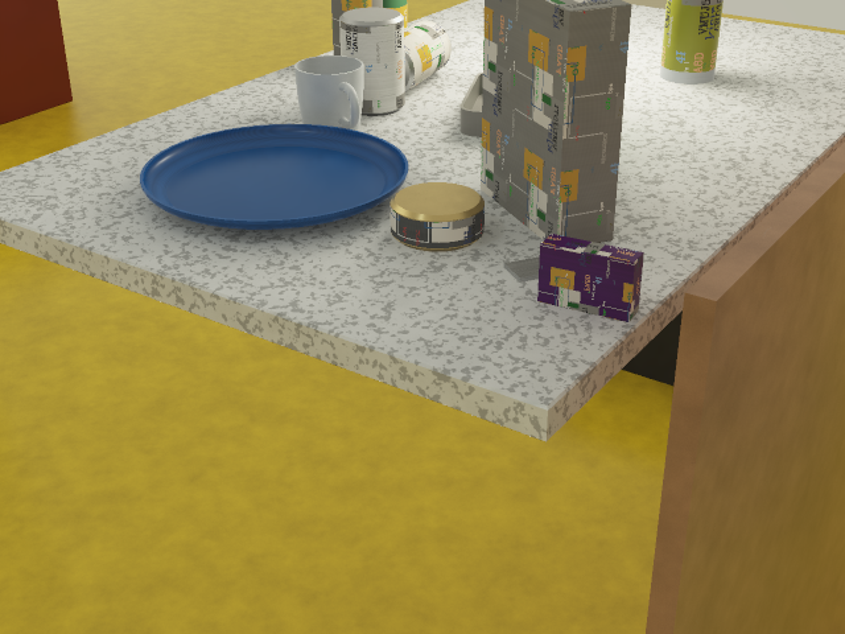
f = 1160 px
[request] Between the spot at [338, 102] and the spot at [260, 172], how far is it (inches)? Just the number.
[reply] 6
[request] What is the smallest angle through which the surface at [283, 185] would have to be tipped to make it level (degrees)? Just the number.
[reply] 0
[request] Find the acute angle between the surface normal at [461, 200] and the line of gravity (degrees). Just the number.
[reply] 0
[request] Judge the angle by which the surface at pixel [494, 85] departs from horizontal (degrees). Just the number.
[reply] 90
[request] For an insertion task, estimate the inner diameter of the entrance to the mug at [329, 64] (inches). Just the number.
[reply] 3
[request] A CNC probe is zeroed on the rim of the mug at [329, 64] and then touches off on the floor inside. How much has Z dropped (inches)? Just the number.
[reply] 3
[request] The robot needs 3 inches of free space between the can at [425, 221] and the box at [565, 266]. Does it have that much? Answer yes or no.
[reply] yes
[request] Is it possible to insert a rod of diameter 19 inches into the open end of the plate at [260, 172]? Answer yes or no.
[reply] no
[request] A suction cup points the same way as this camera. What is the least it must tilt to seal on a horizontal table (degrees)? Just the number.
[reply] 62
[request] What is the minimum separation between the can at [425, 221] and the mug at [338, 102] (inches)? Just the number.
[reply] 8
